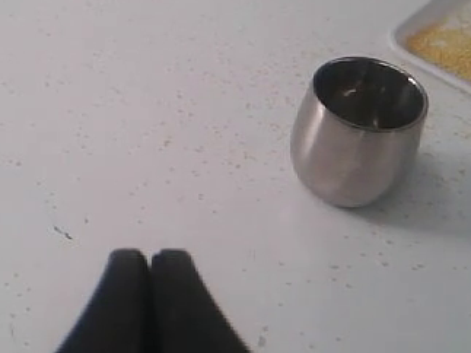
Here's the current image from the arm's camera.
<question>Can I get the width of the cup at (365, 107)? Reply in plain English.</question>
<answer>Best guess: 0.071 meters.</answer>
